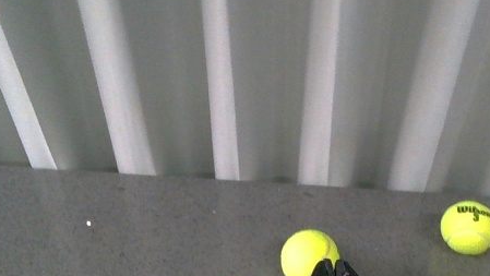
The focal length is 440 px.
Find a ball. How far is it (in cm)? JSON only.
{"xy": [467, 224], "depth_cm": 53.8}
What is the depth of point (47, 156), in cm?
67.7
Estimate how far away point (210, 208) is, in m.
0.627
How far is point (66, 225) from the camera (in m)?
0.578
